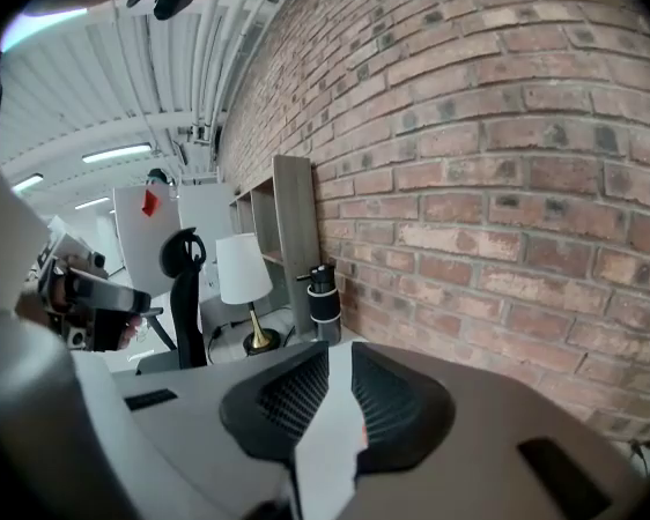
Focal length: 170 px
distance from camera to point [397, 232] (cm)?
36.6 centimeters

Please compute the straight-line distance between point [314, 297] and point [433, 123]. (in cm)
48.4 centimeters

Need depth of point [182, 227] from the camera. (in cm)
128.5 centimeters

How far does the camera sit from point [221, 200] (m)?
1.430 meters

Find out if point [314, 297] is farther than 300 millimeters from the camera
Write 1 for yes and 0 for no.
1

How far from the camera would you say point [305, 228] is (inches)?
22.4 inches

